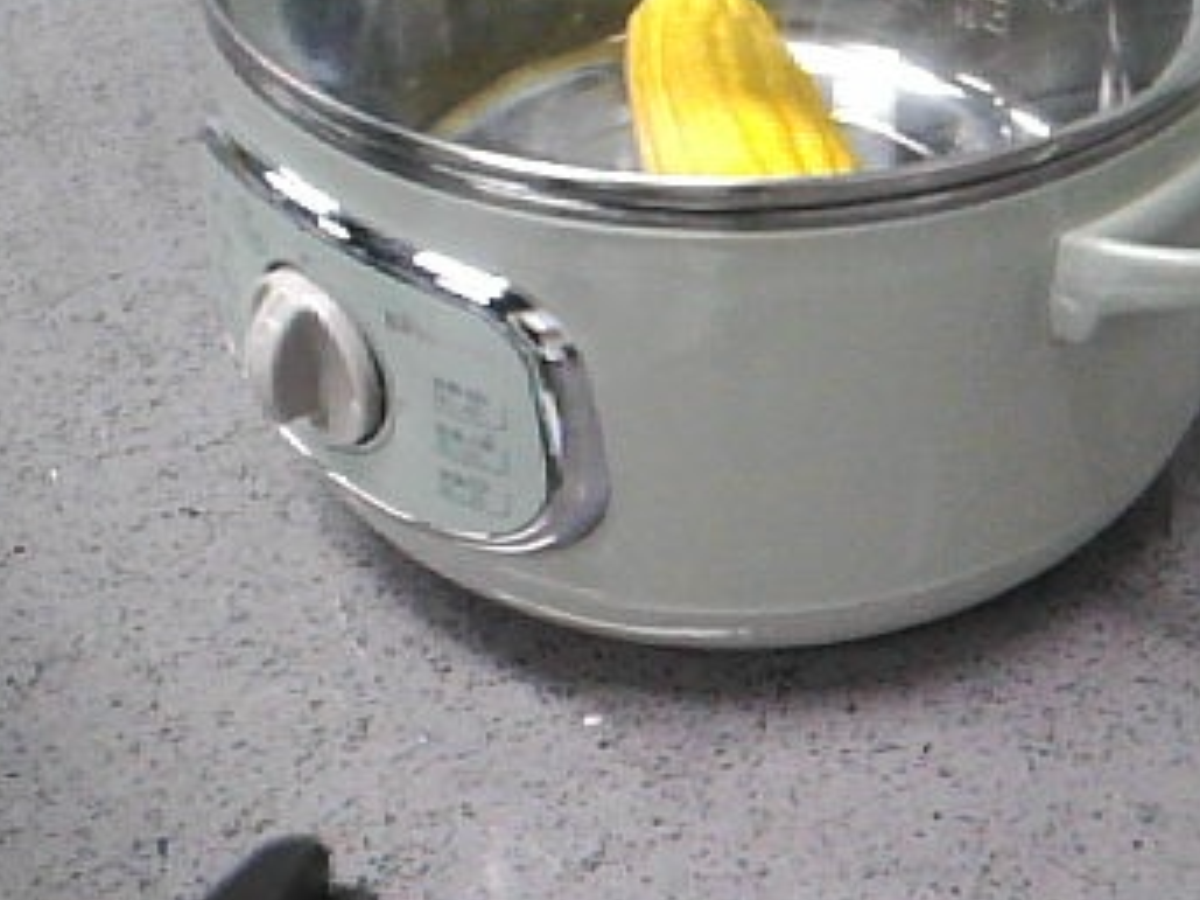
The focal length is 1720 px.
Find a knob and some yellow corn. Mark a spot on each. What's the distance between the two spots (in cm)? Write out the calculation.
Knob: at (313, 369), depth ≈ 35.4 cm
Yellow corn: at (722, 99), depth ≈ 41.5 cm
Gap across the image ≈ 10.8 cm
Depth gap = 41.5 − 35.4 = 6.1 cm
Straight-line distance = √(gap across the image² + depth gap²) = √(10.8² + 6.1²) = 12.4 cm
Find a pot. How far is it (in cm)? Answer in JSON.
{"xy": [785, 411], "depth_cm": 33.2}
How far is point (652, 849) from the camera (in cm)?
37.0
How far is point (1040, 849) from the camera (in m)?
0.370
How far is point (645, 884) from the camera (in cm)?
36.4
